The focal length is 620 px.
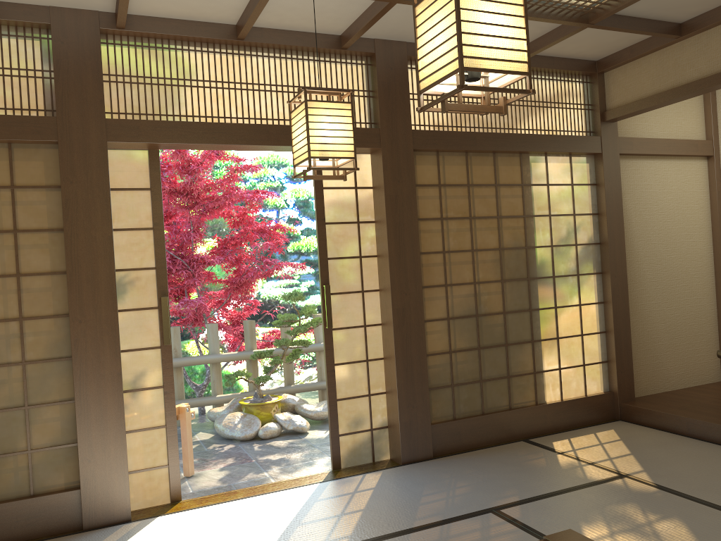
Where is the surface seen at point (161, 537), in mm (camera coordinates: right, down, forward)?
(-1079, 1445, 3386)

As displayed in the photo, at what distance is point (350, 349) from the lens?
4464mm

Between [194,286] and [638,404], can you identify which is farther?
[194,286]

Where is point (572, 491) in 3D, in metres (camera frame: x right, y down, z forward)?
(1.25, 1.30, 3.66)

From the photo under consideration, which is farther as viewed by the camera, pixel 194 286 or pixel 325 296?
pixel 194 286

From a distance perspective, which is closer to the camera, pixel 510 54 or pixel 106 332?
pixel 510 54

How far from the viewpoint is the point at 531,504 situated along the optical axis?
350 cm

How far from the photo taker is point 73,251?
3.57 m

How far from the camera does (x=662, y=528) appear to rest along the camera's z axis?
3096mm

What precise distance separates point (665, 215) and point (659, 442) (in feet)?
6.93

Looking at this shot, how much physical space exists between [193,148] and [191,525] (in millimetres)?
2267

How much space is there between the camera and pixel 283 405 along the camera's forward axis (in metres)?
6.38

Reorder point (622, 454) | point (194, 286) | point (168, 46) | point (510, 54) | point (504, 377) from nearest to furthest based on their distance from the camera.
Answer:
1. point (510, 54)
2. point (168, 46)
3. point (622, 454)
4. point (504, 377)
5. point (194, 286)

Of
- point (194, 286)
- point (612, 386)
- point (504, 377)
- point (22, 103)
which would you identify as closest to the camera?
point (22, 103)

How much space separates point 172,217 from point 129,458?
3.98 m

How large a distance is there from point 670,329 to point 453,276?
2290mm

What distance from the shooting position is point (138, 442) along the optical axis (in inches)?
153

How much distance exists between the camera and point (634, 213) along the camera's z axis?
5.43 metres

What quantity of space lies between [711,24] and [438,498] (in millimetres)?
3631

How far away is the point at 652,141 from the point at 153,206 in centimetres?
419

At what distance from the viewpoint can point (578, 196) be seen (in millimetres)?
5205

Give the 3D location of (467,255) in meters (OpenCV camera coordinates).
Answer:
(0.82, -0.12, 4.75)

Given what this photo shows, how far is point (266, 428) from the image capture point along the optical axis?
568 cm
